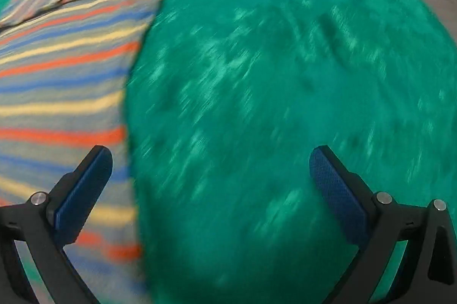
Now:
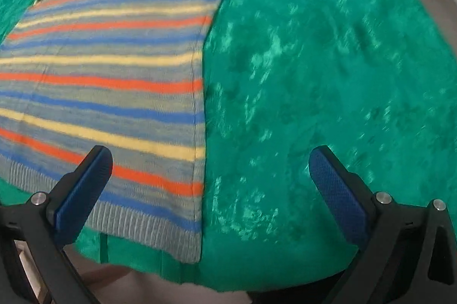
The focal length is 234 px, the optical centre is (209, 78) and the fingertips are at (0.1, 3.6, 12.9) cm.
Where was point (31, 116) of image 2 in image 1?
out of view
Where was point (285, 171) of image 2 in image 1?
[230, 234]
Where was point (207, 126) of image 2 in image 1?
[134, 183]
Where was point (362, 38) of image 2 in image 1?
[332, 37]
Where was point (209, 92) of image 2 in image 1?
[133, 142]
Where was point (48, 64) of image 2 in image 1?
out of view
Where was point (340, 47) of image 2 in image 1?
[303, 51]
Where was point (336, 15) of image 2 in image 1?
[297, 10]
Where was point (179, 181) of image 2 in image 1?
[113, 246]
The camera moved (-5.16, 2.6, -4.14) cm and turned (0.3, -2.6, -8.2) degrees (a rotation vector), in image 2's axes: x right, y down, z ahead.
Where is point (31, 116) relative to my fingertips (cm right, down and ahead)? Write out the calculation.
Same point in image 1: out of view, so can't triangulate
Estimated depth ≈ 20.2 cm
Right of the camera ≈ -19.6 cm
Down from the camera ≈ 4.2 cm
From the fingertips = (right, down, depth) − fingertips = (-19.6, 4.2, 20.2) − (0.1, 3.6, 12.9) = (-19.7, 0.6, 7.3) cm
Between the fingers? no
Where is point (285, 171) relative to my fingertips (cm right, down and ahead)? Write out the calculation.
Same point in image 1: (230, 234)
Lens distortion: too large to triangulate
Estimated depth ≈ 15.5 cm
Right of the camera ≈ 5.6 cm
Down from the camera ≈ 6.8 cm
From the fingertips = (right, down, depth) − fingertips = (5.6, 6.8, 15.5) − (0.1, 3.6, 12.9) = (5.5, 3.2, 2.6) cm
Between the fingers? no
